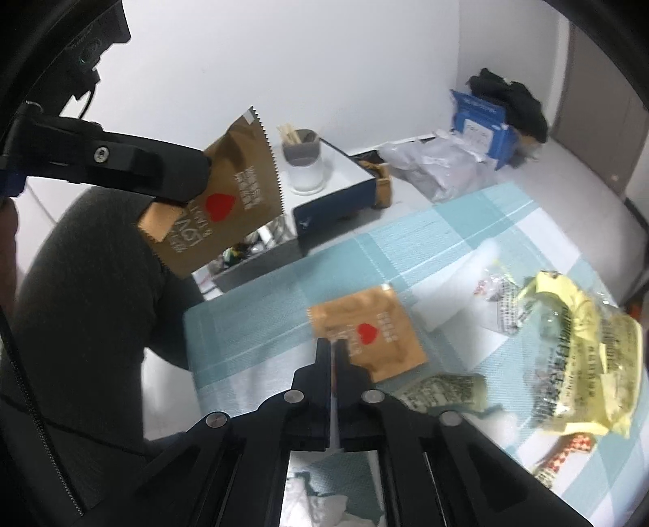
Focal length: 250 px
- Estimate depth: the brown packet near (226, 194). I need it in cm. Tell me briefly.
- In this image, the depth of the brown packet near (226, 194) is roughly 8.2 cm.
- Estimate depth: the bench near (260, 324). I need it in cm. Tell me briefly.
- In this image, the depth of the bench near (260, 324) is roughly 17.5 cm.
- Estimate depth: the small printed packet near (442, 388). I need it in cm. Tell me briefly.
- In this image, the depth of the small printed packet near (442, 388) is roughly 12.5 cm.
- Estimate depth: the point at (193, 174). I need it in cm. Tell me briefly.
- In this image, the depth of the point at (193, 174) is roughly 6.7 cm.
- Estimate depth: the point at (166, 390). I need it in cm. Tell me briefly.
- In this image, the depth of the point at (166, 390) is roughly 56.4 cm.
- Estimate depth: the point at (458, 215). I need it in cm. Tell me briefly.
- In this image, the depth of the point at (458, 215) is roughly 21.1 cm.
